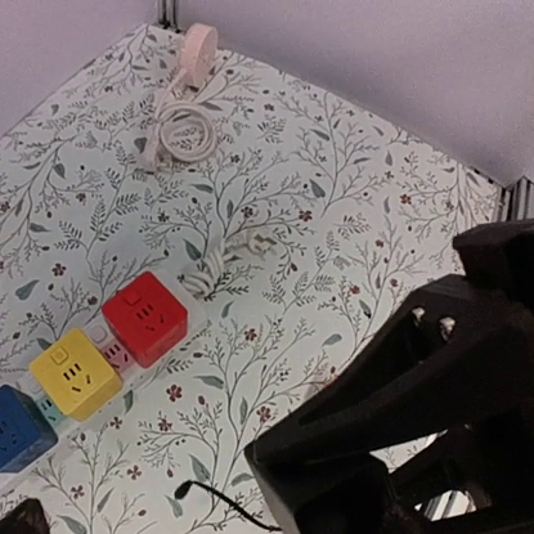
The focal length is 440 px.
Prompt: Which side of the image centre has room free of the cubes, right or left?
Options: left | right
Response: right

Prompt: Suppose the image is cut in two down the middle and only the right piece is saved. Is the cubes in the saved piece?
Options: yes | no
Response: no

